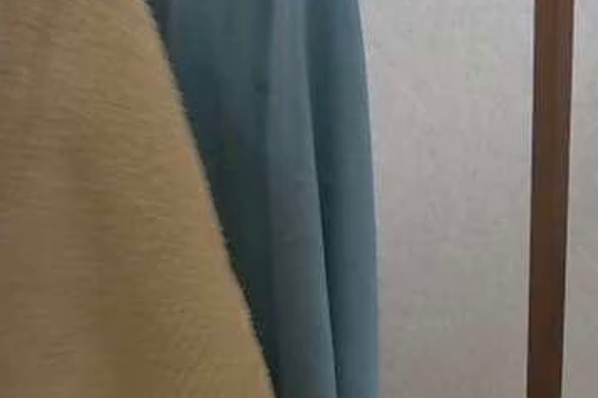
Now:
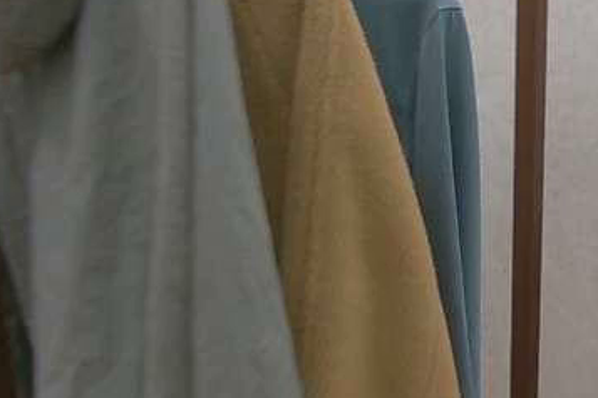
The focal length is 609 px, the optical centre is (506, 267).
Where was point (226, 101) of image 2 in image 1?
out of view
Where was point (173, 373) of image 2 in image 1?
out of view
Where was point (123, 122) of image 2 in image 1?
out of view
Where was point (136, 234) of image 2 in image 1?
out of view
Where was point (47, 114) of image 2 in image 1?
out of view
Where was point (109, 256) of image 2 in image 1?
out of view
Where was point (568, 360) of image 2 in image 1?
out of view
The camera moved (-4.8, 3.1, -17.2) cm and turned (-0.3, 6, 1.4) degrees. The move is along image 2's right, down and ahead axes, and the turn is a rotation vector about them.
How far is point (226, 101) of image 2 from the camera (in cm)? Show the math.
Match in image 1: out of view, so can't triangulate
Estimated depth ~ 24.3 cm
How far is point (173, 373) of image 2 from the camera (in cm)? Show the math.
Match in image 1: out of view, so can't triangulate
Estimated depth ~ 26.4 cm
